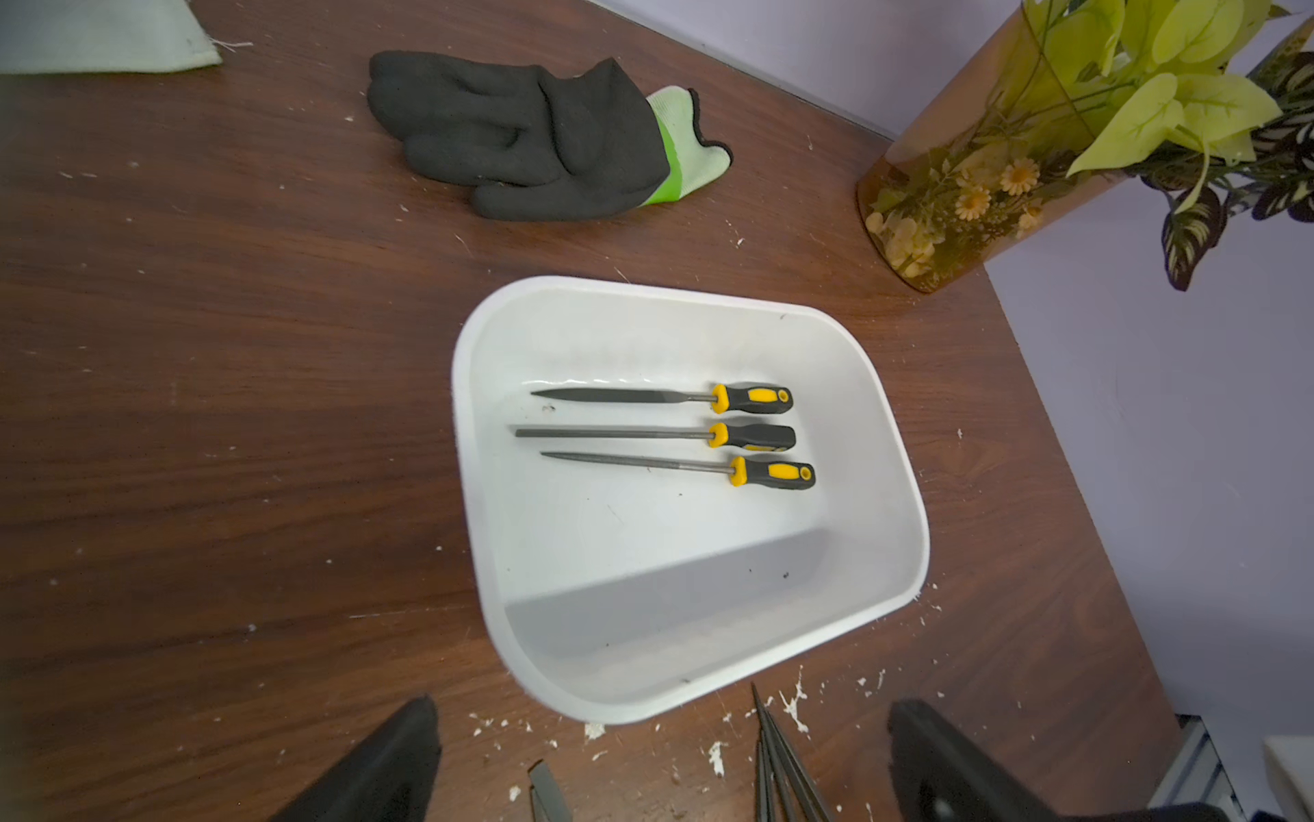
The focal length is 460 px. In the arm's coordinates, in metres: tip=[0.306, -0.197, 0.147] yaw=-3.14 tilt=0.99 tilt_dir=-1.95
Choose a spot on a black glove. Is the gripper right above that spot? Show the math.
Black glove: at (563, 149)
Spot straight below the gripper: (559, 694)
Gap right in the picture ~ -0.011 m
Gap up in the picture ~ 0.278 m
Picture right, in the arm's axes = (cos(yaw), sin(yaw)) = (cos(-3.14), sin(-3.14)) = (-1.000, -0.002)
Picture up, in the arm's axes = (-sin(yaw), cos(yaw)) = (0.002, -1.000)
Move = gap right * picture right + gap up * picture up = -0.011 * (-1.000, -0.002) + 0.278 * (0.002, -1.000) = (0.012, -0.278) m
Goal = tip + move = (0.306, -0.197) + (0.012, -0.278) = (0.318, -0.475) m
Distance to move = sqrt(0.012**2 + (-0.278)**2) = 0.278 m
Lined up (within 0.02 m)? 0.278 >= 0.02, so no
